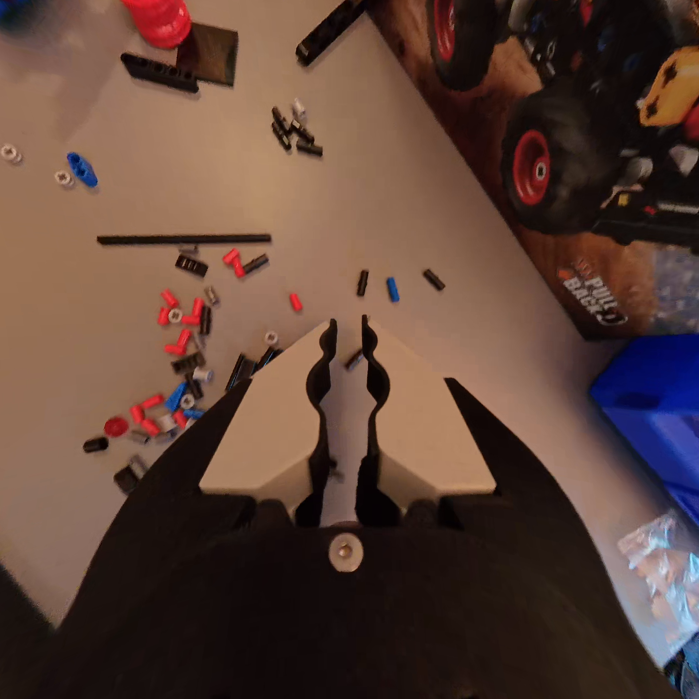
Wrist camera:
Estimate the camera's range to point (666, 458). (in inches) approximately 6.3in
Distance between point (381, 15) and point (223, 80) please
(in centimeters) approximately 10.7cm
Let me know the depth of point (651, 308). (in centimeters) approximately 15.2cm
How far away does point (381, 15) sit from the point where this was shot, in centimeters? approximately 18.2cm
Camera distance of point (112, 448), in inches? approximately 6.6in
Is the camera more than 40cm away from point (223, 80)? no
